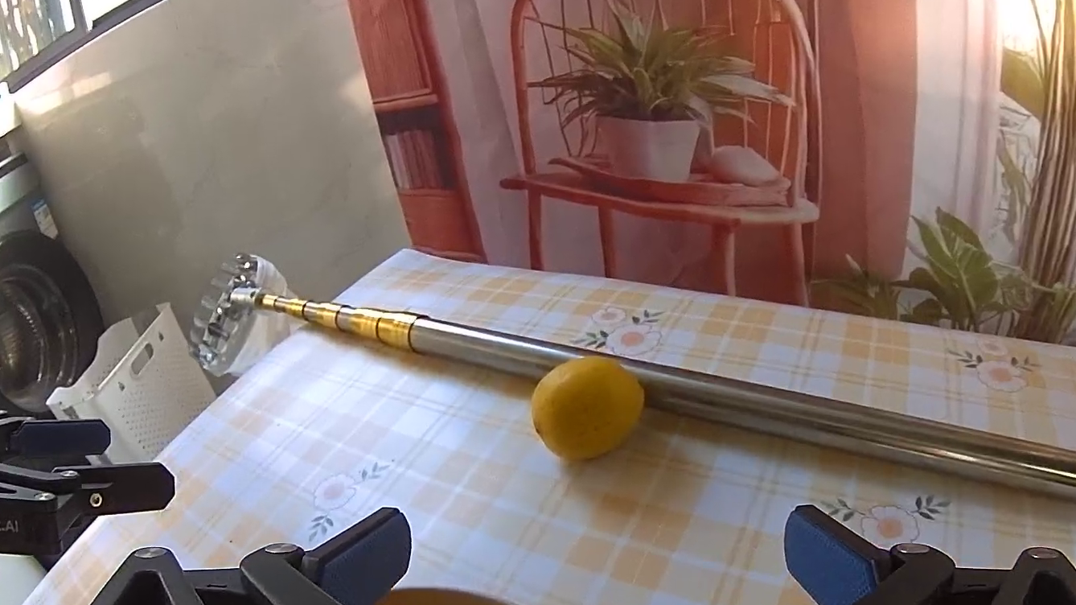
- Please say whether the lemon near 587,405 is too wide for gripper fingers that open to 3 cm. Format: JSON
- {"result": true}
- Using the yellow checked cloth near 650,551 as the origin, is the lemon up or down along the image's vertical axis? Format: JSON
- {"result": "up"}
